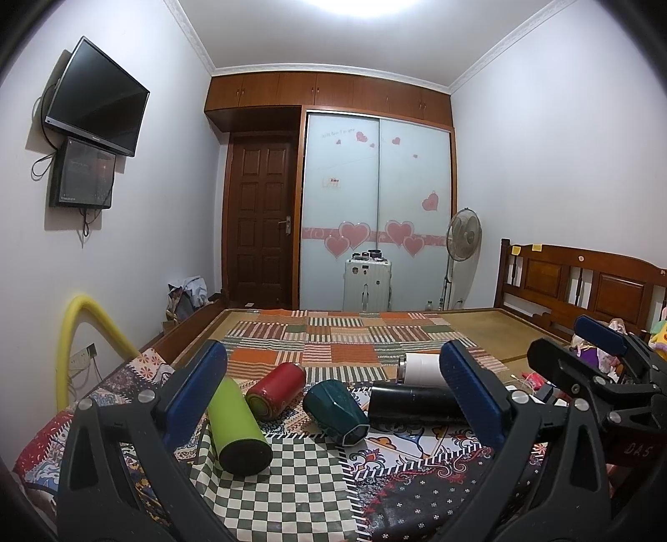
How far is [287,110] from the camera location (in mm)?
2075

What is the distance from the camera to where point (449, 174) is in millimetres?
2230

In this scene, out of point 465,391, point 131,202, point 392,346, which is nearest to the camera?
point 465,391

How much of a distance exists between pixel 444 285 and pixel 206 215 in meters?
2.452

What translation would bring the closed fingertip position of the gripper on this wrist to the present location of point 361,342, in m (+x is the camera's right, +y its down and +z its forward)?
(0.117, 0.283, 0.945)

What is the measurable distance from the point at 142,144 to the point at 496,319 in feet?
8.190

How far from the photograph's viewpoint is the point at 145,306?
134.5cm

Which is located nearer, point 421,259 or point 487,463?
point 487,463

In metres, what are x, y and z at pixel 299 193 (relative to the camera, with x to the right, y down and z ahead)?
(-0.304, -0.653, 2.146)

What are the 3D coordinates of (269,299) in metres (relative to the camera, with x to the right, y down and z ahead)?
(-0.736, 0.349, 2.826)

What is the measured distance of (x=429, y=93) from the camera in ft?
6.801

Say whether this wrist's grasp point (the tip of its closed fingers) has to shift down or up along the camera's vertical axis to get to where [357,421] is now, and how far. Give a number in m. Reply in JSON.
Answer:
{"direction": "down", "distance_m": 0.154}

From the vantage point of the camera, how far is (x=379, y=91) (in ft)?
6.678

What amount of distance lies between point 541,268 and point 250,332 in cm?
166.7

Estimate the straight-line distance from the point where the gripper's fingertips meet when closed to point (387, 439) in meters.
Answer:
0.270

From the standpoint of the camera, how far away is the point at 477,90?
1622 mm

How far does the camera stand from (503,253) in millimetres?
1543

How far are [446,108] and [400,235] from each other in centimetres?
149.6

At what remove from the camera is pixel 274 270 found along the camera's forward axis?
9.164ft

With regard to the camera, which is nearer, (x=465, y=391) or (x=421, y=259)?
(x=465, y=391)

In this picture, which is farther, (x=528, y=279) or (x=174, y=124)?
(x=174, y=124)

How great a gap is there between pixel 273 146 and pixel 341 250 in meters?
1.480

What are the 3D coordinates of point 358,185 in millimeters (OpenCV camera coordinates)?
(218, -742, 2201)

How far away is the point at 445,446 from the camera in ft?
0.865

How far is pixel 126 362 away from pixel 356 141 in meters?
2.452

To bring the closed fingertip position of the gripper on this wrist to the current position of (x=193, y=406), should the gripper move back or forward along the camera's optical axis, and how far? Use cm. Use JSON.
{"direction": "back", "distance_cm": 5.9}

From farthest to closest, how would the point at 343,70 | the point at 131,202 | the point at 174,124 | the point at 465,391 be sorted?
the point at 343,70
the point at 174,124
the point at 131,202
the point at 465,391
